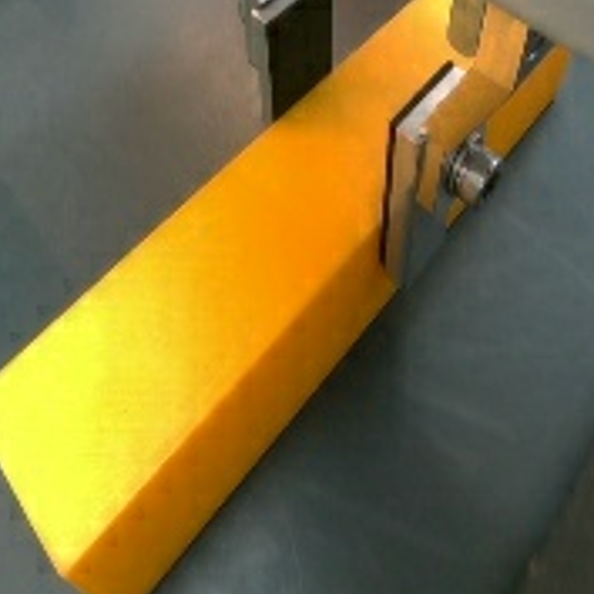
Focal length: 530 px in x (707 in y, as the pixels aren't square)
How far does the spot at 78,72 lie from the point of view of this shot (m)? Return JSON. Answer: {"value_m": 0.203}
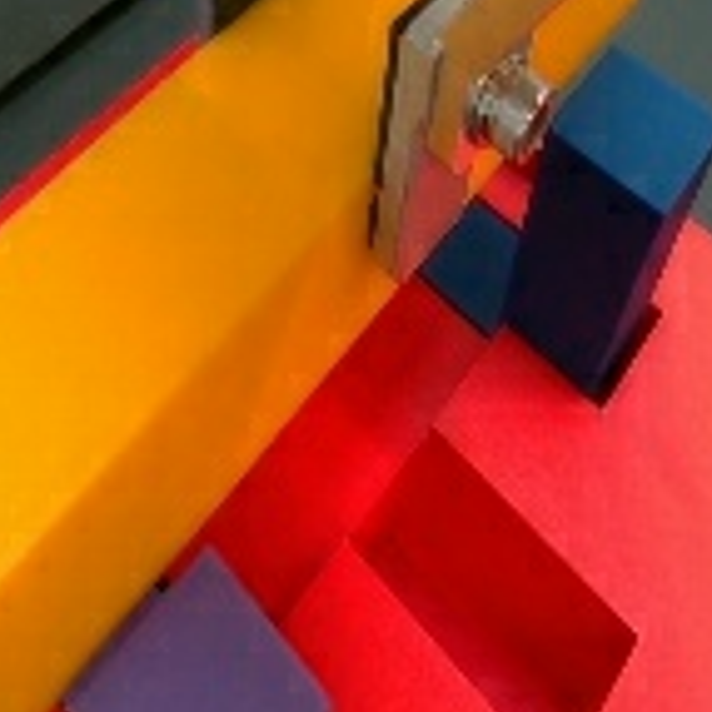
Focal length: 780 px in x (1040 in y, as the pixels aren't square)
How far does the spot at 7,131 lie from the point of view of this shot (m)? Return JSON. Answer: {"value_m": 0.322}
